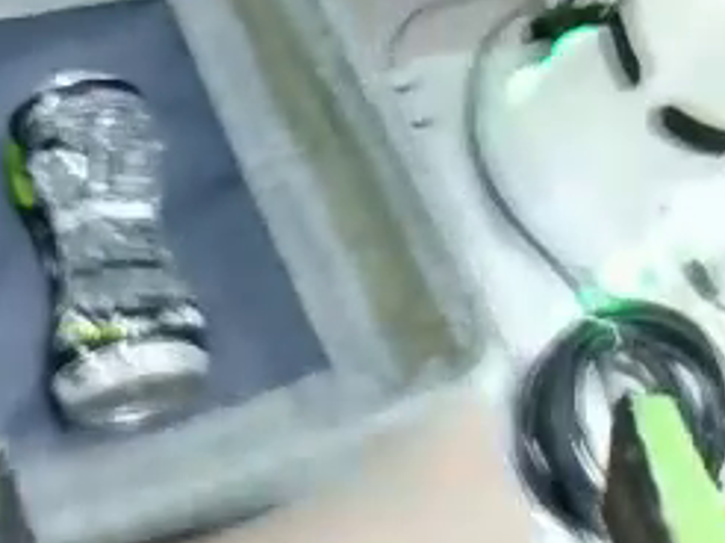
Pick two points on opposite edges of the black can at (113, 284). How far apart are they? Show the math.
Physical size ≈ 13.8 cm
Edges: (74, 75), (140, 425)
Size in pixels = √((140 - 74)² + (425 - 75)²) = 356 px
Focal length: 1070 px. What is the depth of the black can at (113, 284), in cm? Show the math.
Distance = focal length · physical size / size in pixels = 1070 · 13.8 / 356 = 41.5 cm
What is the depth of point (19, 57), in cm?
47.3
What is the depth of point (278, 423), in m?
0.414
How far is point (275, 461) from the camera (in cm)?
32.7
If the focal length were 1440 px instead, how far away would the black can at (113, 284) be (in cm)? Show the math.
Distance = focal length · physical size / size in pixels = 1440 · 13.8 / 356 = 55.8 cm
